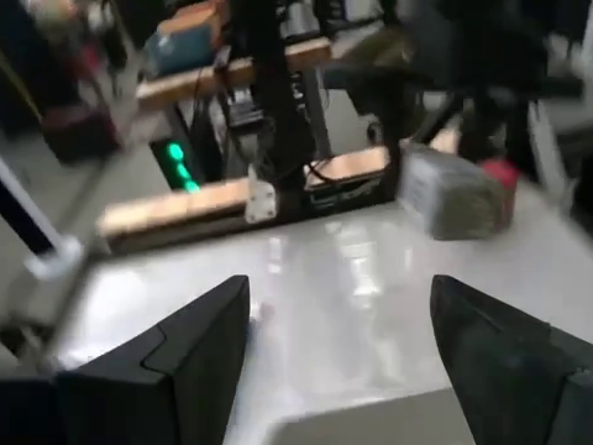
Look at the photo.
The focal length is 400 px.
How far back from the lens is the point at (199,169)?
Around 1904 mm
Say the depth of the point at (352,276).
Around 538 mm
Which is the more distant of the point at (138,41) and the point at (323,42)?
The point at (138,41)
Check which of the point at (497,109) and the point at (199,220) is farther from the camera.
The point at (199,220)
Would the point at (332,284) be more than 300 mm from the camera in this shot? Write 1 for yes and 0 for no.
1
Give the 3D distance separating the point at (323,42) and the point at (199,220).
Around 1083 mm
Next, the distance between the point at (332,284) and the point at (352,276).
Around 29 mm
